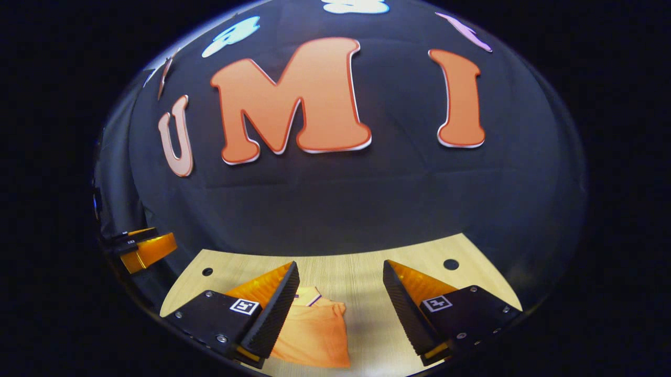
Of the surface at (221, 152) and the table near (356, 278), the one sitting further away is the table near (356, 278).
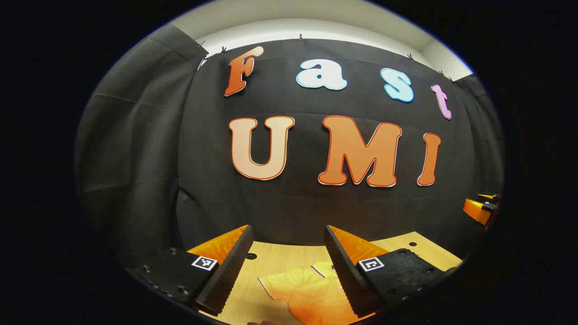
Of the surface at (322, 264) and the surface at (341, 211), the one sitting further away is the surface at (341, 211).
